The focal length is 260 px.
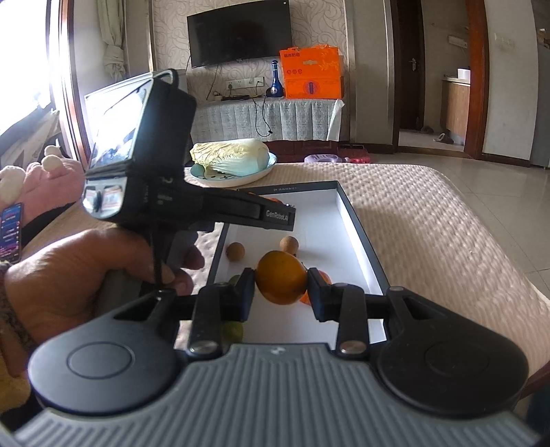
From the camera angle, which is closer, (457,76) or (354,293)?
(354,293)

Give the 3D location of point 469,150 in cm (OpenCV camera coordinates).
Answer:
(194.8, -62.9, 203.0)

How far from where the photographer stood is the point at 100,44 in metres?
1.665

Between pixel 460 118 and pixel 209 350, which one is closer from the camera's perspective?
pixel 209 350

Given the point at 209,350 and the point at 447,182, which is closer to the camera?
the point at 209,350

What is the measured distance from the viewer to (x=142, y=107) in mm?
106

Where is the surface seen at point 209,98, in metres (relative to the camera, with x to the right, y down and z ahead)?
(-0.641, -1.037, 2.125)

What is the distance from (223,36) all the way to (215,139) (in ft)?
3.013

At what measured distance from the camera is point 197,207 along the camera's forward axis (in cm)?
14.0

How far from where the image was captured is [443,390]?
0.115 feet

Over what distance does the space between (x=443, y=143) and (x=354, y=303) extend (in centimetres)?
306.0

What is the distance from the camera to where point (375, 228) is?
363mm

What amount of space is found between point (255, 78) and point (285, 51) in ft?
1.894

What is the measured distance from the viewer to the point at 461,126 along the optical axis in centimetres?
228.9

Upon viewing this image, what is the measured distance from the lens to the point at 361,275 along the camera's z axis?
28.1cm

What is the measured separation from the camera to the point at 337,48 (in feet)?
4.494

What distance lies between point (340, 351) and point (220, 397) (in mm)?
31

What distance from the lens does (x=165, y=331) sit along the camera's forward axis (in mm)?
65

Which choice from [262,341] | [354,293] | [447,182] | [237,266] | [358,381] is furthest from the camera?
[447,182]

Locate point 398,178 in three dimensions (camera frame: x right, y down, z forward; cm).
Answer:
(26.2, -7.3, 51.7)

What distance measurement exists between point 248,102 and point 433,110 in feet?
8.508

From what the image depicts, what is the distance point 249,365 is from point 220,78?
93.88 inches

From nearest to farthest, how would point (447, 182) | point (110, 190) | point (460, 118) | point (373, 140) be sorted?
1. point (110, 190)
2. point (447, 182)
3. point (373, 140)
4. point (460, 118)
